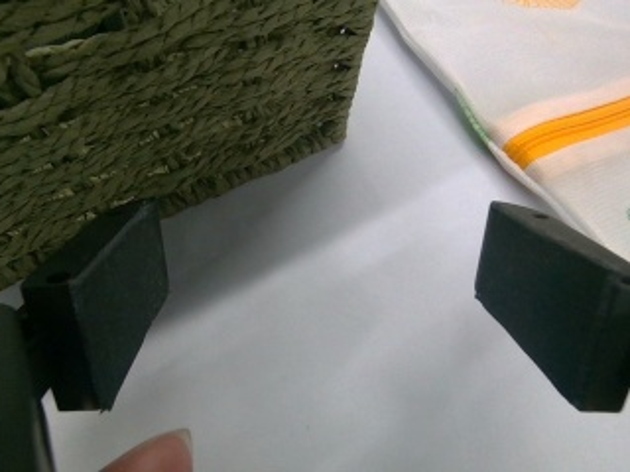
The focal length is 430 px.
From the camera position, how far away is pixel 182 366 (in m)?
0.12

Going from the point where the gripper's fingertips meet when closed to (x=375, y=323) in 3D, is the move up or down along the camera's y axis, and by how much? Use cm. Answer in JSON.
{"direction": "down", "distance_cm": 3.1}

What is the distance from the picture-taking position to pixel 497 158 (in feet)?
0.52

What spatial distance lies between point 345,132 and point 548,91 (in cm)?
8.8

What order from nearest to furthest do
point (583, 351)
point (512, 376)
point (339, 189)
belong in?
1. point (583, 351)
2. point (512, 376)
3. point (339, 189)

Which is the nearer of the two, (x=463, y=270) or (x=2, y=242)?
(x=2, y=242)

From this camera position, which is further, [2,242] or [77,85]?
[2,242]

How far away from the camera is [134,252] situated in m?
0.09

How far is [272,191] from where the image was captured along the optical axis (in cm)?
14.6

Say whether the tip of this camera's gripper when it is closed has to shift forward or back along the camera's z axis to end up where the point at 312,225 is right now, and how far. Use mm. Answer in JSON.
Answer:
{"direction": "forward", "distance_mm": 34}

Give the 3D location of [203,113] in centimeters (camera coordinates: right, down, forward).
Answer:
(-2.9, -3.1, 10.8)

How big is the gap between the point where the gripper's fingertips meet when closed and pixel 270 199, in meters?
0.04

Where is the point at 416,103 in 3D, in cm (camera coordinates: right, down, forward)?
(4.0, -5.2, 16.9)

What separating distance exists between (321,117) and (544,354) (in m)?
0.09

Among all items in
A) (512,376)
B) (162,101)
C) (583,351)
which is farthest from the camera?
(512,376)

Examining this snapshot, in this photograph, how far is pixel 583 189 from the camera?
0.15 m

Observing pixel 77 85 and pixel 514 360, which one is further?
pixel 514 360

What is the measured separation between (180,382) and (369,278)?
0.210ft

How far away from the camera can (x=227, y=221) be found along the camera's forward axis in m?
0.14

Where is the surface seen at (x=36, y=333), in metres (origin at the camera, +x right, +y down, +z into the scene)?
(-0.045, 0.016, 0.067)

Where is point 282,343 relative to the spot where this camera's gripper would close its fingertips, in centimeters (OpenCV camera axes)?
(-0.9, 3.6, 1.7)

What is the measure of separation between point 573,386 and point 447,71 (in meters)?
0.14

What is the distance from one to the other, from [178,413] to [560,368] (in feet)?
0.30

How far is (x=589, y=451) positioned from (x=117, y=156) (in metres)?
0.15

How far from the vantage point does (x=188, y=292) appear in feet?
0.42

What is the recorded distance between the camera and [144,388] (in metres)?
0.12

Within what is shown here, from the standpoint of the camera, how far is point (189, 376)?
0.12m
